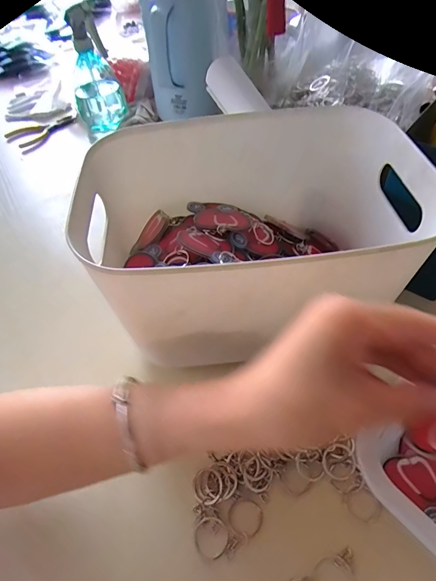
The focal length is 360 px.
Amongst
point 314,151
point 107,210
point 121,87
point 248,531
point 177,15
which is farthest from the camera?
point 121,87

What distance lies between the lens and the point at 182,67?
0.541 metres

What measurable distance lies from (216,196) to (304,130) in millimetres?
106

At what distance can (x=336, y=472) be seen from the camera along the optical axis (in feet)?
0.886

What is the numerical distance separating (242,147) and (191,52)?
29.5cm

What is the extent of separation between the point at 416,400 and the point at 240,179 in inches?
10.62

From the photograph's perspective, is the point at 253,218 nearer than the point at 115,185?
No

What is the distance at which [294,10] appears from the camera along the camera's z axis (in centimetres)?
49.9

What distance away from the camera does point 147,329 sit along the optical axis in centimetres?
25.9

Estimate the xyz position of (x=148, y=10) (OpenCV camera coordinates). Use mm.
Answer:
(-97, -387, 501)

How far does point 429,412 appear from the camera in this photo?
0.187m

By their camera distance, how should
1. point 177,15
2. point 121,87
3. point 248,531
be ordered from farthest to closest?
point 121,87, point 177,15, point 248,531

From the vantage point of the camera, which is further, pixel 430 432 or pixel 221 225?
pixel 221 225

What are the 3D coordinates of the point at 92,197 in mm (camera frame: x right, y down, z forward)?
(-99, -73, 284)

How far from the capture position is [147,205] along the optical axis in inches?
14.20

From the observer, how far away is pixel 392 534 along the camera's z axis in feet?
0.802

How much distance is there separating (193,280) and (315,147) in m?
0.212

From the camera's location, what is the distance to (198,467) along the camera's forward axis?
0.902 ft

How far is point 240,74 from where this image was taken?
424 millimetres

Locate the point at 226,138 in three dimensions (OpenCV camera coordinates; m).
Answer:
(0.008, -0.147, 0.351)

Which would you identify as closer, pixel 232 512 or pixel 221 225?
pixel 232 512

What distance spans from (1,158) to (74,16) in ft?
0.805

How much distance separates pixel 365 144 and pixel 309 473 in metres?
0.280
